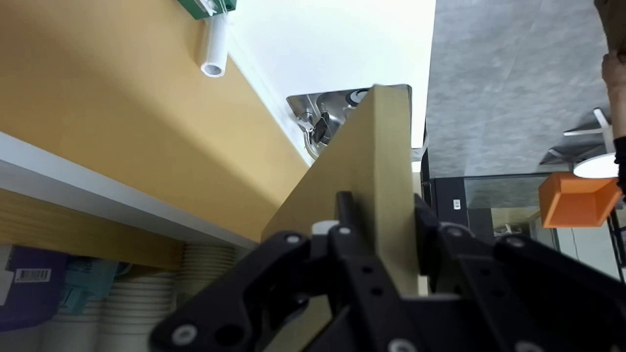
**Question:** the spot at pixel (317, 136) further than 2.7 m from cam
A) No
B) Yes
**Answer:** A)

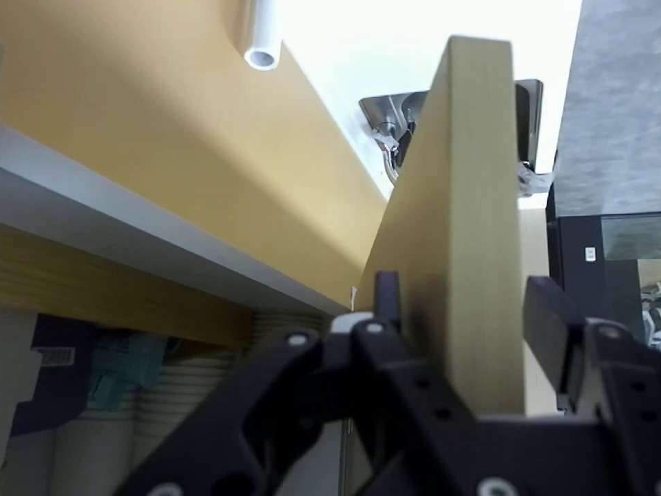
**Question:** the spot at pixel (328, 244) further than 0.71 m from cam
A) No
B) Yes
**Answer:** B)

